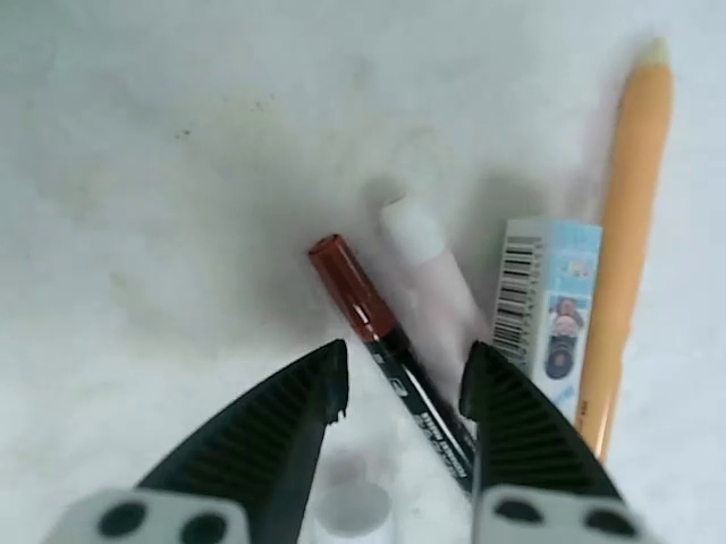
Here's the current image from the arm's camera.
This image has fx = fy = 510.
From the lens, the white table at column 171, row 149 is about 0.10 m away.
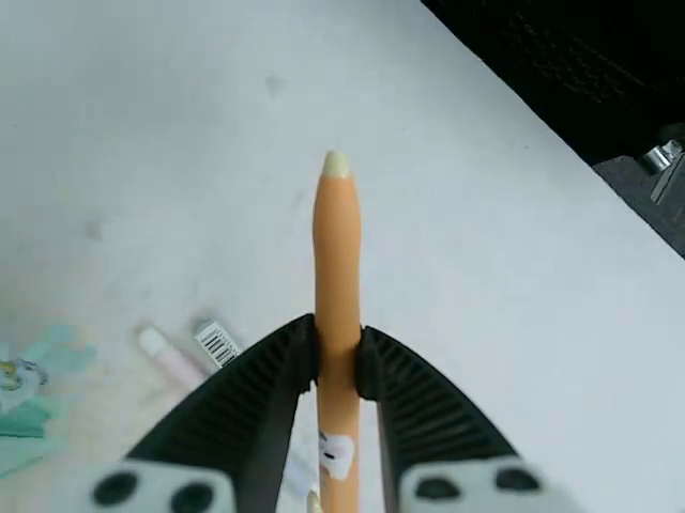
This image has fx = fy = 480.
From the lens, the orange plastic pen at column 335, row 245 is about 0.12 m away.
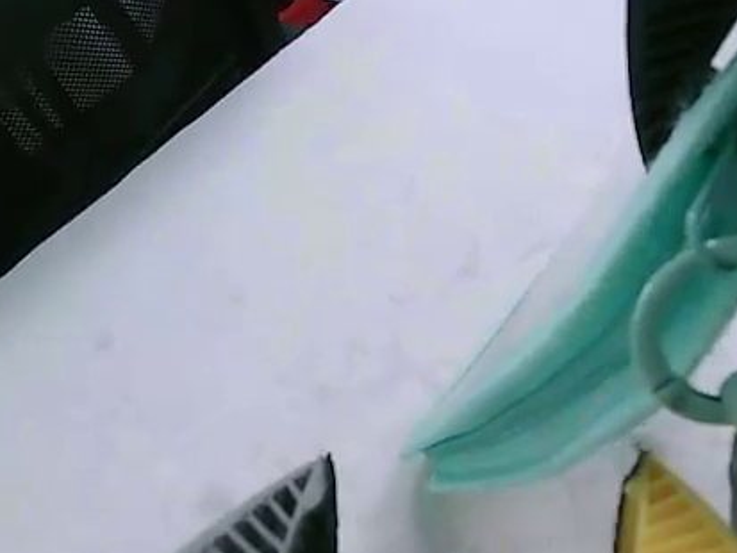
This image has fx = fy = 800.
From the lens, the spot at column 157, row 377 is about 0.38 m away.
